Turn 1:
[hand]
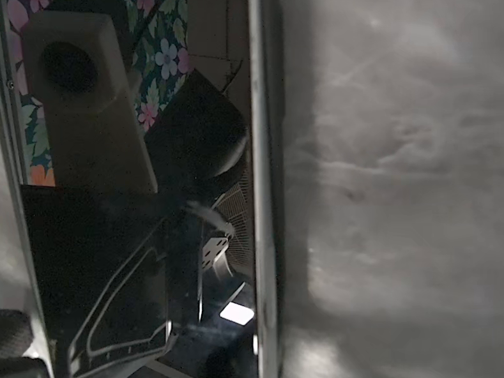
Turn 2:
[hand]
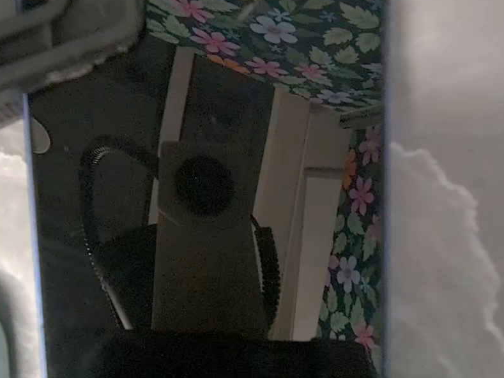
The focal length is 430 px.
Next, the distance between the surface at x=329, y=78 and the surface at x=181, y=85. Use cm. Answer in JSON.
{"answer_cm": 3.4}

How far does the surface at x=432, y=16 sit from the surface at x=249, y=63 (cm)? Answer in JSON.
{"answer_cm": 3.8}

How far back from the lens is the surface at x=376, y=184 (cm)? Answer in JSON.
{"answer_cm": 9.7}

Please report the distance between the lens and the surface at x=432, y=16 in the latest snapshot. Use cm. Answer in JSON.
{"answer_cm": 9.6}

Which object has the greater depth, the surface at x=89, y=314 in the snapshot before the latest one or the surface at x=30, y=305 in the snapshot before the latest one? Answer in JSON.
{"answer": "surface at x=30, y=305 in the snapshot before the latest one"}

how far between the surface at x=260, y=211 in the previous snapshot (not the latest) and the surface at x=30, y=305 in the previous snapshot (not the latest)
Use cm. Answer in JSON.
{"answer_cm": 9.7}

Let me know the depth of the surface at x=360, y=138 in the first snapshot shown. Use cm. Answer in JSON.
{"answer_cm": 8.6}

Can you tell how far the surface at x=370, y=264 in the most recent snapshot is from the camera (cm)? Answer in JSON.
{"answer_cm": 9.7}

